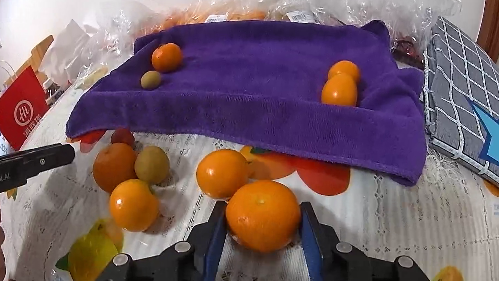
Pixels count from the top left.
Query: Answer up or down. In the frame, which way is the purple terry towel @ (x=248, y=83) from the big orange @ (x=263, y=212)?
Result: up
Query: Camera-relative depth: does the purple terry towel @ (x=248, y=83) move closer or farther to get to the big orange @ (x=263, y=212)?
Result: closer
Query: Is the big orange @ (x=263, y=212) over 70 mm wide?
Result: nope
